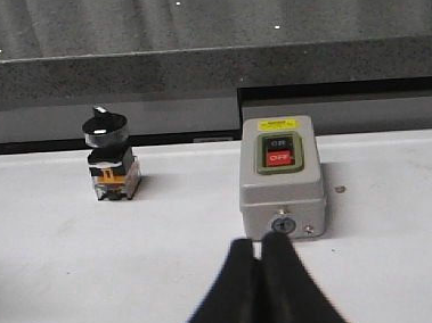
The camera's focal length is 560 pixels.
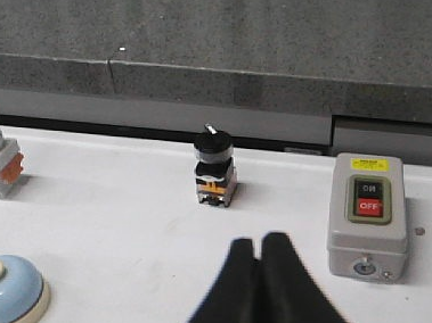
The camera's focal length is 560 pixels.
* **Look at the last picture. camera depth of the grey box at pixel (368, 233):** 40.0 cm
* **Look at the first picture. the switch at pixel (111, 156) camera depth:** 43.6 cm
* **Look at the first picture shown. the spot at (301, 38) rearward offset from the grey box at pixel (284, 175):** 9.7 cm
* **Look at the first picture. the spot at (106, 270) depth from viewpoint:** 38.9 cm
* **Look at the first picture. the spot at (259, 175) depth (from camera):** 37.5 cm
